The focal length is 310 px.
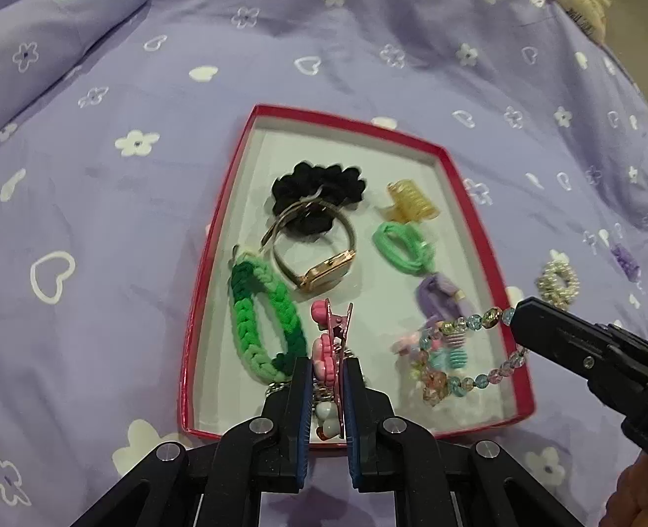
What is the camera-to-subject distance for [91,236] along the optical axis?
0.172 meters

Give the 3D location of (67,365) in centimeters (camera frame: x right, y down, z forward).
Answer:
(-14.5, 5.3, 11.9)

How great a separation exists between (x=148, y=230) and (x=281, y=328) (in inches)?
4.64

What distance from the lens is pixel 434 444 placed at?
6.5cm

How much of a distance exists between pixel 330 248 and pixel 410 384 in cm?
11.0

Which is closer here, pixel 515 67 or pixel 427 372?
pixel 427 372

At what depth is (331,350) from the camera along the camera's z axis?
0.390ft

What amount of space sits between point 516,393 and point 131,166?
1.151ft

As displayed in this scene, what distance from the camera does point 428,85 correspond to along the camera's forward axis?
0.403 m

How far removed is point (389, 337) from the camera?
191mm

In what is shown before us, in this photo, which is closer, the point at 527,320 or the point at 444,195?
the point at 527,320

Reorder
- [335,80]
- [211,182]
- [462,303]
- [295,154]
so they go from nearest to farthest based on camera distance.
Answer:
[462,303] → [211,182] → [295,154] → [335,80]

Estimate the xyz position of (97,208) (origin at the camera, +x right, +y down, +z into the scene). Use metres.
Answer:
(-0.173, -0.046, 0.185)

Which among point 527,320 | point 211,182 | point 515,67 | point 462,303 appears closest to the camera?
point 527,320

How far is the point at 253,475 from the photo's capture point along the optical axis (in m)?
0.059

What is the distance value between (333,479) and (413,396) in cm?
7.2

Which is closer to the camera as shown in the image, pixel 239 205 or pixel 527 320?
pixel 527 320

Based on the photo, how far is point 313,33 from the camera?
36.4cm

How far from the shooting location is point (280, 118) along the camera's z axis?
28.5 centimetres

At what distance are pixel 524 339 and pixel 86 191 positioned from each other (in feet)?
1.003

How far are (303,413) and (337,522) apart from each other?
3.45 inches

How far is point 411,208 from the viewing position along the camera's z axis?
236mm

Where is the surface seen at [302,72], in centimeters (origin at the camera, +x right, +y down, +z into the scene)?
(-2.9, -26.1, 35.7)
